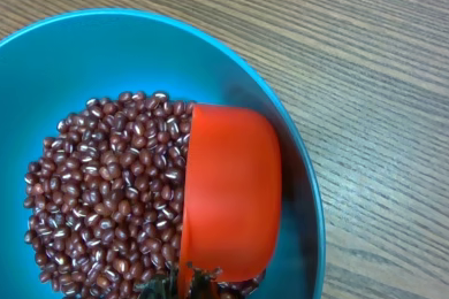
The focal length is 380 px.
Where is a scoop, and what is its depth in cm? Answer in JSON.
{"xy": [234, 161], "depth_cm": 11.5}
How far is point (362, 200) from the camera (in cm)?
20.9
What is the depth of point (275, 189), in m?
0.120
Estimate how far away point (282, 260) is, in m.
0.156
